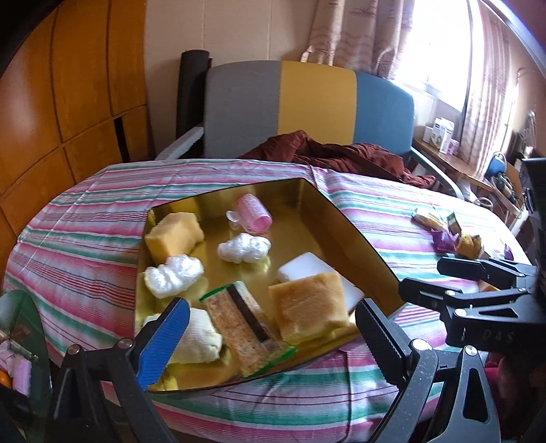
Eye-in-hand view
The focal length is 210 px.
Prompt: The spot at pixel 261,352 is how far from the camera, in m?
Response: 0.172 m

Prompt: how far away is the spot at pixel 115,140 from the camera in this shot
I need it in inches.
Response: 31.5 in

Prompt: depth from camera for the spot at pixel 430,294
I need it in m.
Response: 0.108 m

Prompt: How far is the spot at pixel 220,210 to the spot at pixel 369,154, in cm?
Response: 54.1 cm

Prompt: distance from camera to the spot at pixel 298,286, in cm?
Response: 19.9 cm

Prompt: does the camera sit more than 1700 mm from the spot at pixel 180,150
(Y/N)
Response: N

